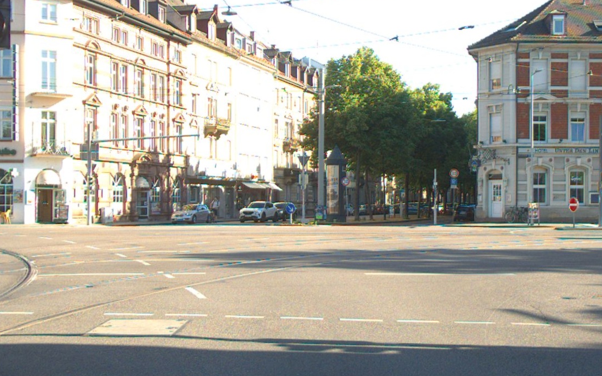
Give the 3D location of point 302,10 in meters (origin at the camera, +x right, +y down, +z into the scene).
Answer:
(0.05, -3.79, 20.01)

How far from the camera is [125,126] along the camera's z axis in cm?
6726

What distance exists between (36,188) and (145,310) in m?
49.3

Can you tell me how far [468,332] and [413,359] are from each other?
178 centimetres

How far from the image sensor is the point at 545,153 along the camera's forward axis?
2259 inches

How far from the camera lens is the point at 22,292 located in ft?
43.5

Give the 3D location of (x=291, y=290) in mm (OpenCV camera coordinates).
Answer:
(-144, 1500, 13644)

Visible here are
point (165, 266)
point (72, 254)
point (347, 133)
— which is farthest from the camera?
point (347, 133)

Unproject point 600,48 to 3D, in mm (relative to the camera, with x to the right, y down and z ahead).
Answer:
(19481, -8688, 57535)

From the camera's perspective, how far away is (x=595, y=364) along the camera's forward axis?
8.16 meters

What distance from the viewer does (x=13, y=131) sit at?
5773 centimetres

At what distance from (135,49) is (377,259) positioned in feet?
169

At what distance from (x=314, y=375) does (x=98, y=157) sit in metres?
52.9

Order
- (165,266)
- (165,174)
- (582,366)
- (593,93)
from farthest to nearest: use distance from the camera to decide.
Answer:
(165,174), (593,93), (165,266), (582,366)

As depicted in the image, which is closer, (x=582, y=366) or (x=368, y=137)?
(x=582, y=366)

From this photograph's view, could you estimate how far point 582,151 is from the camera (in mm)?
57277

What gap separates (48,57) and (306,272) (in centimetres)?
4586

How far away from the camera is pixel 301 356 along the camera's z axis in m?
8.29

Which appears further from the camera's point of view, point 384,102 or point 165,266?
point 384,102

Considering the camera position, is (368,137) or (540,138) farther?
(368,137)

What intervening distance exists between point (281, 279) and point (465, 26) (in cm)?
1014

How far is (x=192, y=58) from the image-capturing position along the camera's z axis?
78.2 metres

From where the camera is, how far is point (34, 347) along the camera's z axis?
328 inches
